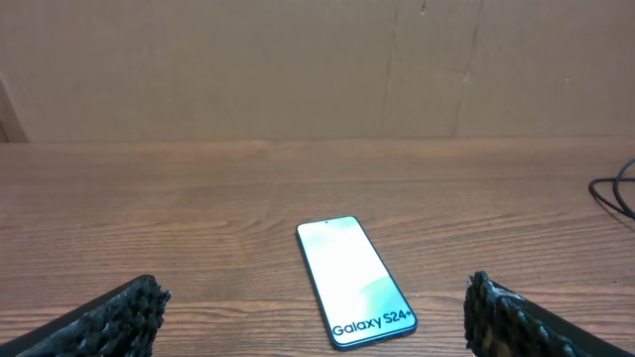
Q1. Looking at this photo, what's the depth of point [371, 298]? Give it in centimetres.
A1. About 28.7cm.

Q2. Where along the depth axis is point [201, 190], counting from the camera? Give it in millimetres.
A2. About 456mm.

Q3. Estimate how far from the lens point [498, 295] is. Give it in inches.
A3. About 3.2in.

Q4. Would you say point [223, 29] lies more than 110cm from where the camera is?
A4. No.

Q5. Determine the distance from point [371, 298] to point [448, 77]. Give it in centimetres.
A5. About 46.0cm.

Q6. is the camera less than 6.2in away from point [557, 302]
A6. No.

